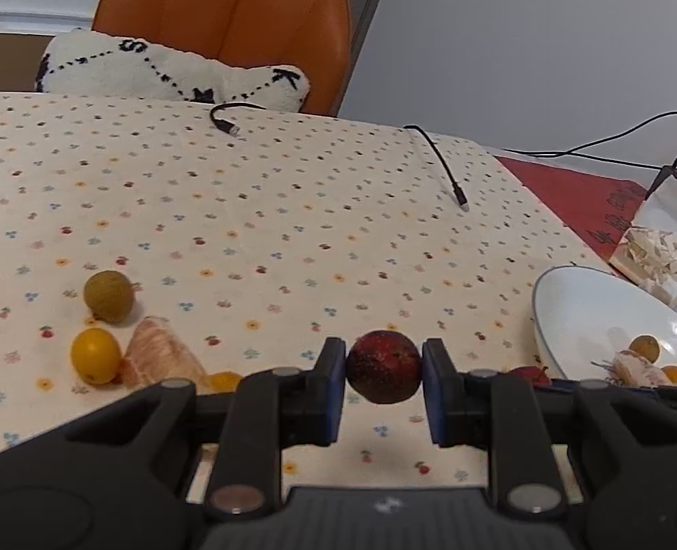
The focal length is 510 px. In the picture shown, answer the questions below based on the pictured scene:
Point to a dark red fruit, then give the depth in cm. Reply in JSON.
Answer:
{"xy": [383, 364], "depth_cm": 14.8}

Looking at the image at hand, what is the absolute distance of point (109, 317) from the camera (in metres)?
0.242

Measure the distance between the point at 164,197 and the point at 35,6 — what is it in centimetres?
144.3

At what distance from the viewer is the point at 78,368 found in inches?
8.15

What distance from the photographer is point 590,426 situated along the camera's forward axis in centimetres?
8.3

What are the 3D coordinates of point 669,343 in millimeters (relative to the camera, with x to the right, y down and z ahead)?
(277, 65, 361)

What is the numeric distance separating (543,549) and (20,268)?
288mm

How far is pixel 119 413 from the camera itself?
8.9cm

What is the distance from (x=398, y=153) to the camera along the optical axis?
0.553m

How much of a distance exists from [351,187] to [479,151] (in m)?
0.286

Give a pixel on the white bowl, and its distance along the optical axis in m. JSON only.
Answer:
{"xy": [584, 313], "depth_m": 0.368}

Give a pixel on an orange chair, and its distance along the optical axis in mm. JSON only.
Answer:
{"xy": [226, 6], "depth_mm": 830}

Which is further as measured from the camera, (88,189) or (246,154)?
(246,154)

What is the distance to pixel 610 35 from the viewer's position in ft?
3.014

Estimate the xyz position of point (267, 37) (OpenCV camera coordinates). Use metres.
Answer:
(-0.138, -0.429, 0.850)

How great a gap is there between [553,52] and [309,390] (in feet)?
4.018

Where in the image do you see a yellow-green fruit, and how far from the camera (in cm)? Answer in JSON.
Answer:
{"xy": [106, 294], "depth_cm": 23.7}

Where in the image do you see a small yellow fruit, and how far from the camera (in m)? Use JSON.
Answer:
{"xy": [95, 355], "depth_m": 0.207}

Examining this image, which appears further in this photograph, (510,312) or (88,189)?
(510,312)

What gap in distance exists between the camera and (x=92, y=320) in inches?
9.56

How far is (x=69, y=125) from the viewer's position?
384 mm

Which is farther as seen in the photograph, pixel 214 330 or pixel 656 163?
pixel 656 163
